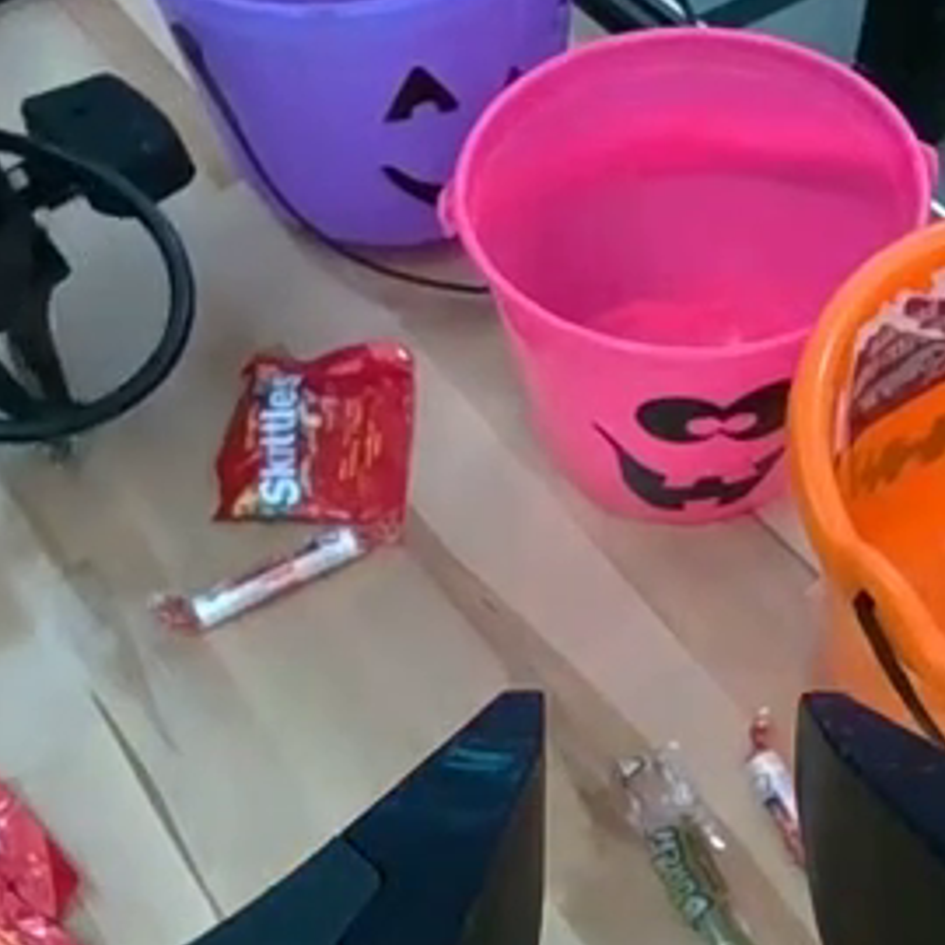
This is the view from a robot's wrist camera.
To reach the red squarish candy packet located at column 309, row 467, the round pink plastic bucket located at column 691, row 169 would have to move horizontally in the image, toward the left.
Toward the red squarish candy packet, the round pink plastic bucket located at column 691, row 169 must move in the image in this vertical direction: down.
